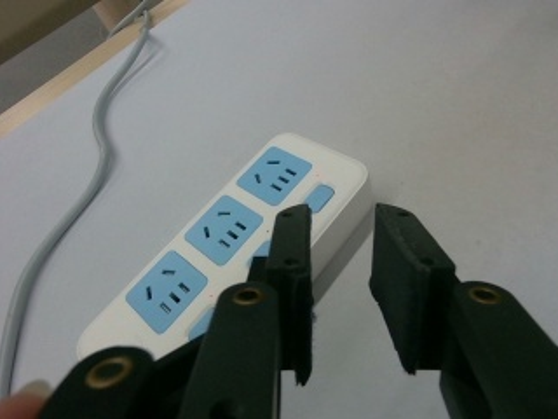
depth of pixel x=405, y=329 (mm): 78
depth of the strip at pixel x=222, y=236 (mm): 205
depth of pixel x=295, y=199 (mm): 206
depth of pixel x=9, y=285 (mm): 274
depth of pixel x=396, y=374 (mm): 171
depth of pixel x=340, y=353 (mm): 184
